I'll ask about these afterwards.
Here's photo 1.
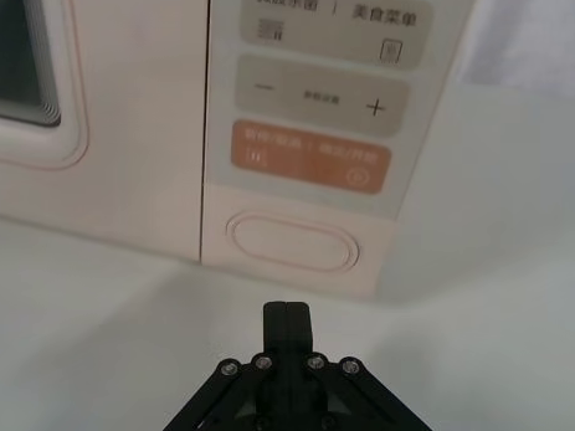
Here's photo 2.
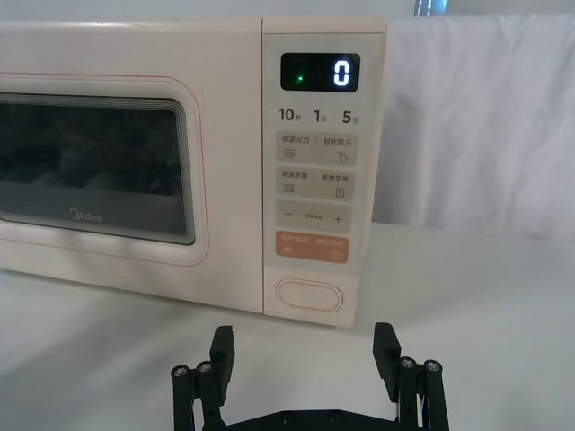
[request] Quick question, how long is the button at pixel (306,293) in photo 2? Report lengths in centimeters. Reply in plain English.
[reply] The object referred to as the button at pixel (306,293) in photo 2 is roughly 5.7 cm long.
